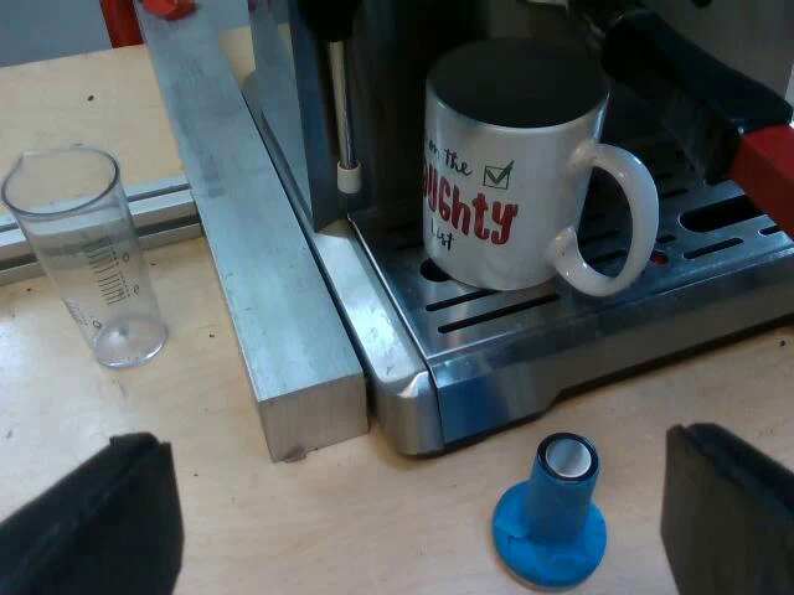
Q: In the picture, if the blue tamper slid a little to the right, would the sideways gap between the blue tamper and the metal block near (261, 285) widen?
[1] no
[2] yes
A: [2] yes
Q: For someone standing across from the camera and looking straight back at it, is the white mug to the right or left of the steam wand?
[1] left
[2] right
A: [1] left
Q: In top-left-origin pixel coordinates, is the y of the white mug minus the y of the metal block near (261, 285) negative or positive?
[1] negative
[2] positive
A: [1] negative
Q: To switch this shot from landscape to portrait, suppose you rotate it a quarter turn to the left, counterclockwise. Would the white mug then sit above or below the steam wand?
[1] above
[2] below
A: [1] above
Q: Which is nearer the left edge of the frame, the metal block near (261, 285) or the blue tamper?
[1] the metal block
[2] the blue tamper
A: [1] the metal block
